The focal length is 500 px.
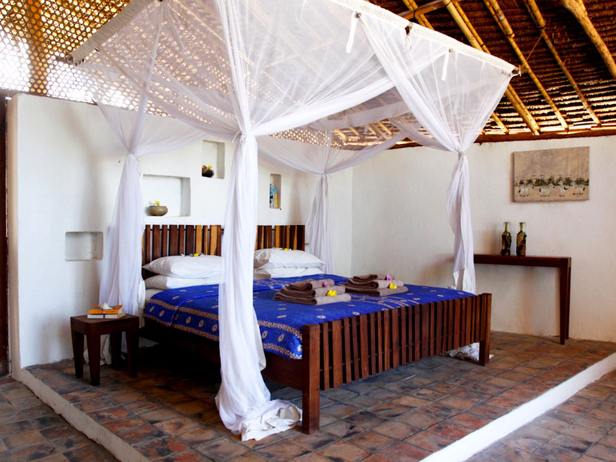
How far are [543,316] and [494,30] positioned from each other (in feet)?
9.32

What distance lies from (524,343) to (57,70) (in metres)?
4.81

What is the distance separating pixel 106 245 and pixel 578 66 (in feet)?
14.6

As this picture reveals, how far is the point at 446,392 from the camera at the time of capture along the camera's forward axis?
10.8 ft

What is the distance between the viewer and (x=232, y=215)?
2631mm

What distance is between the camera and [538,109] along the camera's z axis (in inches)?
204

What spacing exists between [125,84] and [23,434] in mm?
2284

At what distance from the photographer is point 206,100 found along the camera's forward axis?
2794 millimetres

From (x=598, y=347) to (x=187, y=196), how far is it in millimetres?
4012

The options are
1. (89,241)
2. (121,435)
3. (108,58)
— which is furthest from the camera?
(89,241)

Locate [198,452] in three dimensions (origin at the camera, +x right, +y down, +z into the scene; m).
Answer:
(-0.51, 1.04, 2.32)

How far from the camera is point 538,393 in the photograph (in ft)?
10.6

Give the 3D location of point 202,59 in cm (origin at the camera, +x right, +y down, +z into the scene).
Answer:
(-57, -93, 268)

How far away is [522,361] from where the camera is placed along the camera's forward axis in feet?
13.4

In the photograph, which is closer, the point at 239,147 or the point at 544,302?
the point at 239,147

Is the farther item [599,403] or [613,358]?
[613,358]

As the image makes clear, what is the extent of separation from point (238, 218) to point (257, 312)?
690mm

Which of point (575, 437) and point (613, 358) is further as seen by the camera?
point (613, 358)

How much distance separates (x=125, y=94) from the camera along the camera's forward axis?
140 inches

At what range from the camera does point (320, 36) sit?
8.91ft

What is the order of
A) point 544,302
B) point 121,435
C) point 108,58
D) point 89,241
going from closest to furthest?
point 121,435
point 108,58
point 89,241
point 544,302

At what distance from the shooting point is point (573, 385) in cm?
362

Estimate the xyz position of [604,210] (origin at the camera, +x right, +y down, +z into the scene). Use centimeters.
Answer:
(285, -20, 488)
